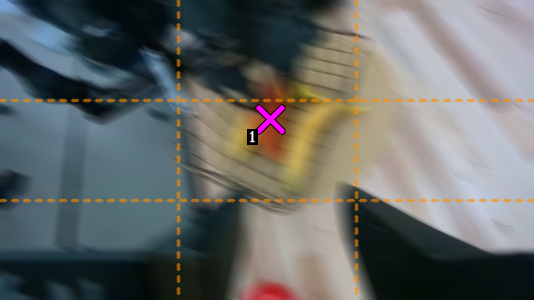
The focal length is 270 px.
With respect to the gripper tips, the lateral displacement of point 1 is 1.1 centimeters left.
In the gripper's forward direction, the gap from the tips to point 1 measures 34.8 centimeters.
